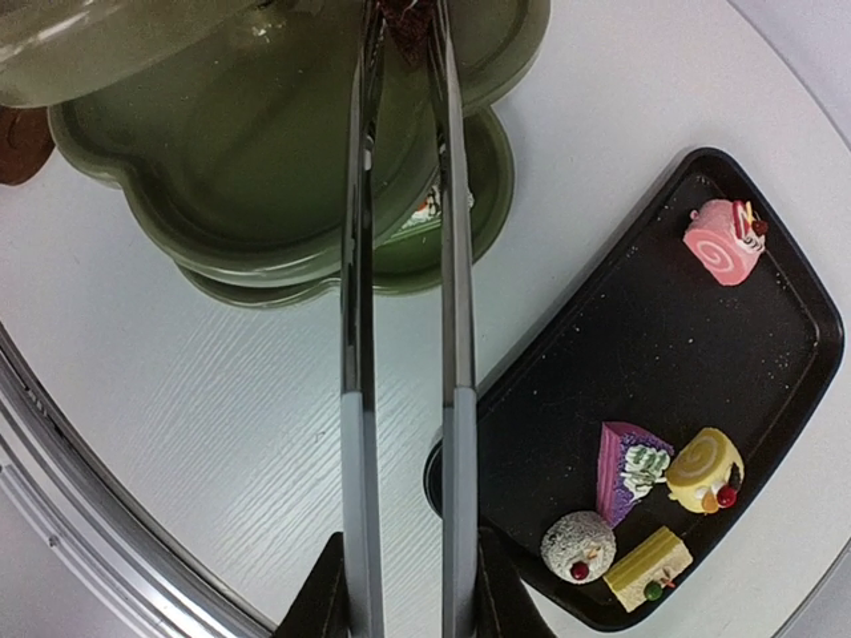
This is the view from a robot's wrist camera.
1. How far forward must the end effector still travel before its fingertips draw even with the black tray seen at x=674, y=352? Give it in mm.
Projected onto the approach axis, the distance from the fingertips to the black tray seen at x=674, y=352 comes to 200 millimeters.
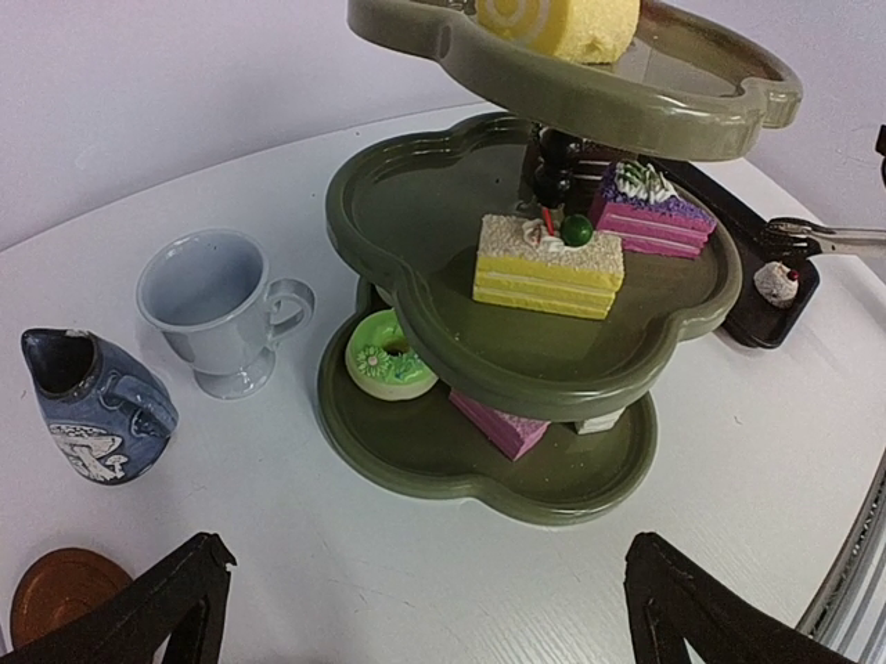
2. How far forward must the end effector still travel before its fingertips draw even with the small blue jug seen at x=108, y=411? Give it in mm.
Projected onto the approach axis, the distance from the fingertips to the small blue jug seen at x=108, y=411 comes to 128 millimeters.
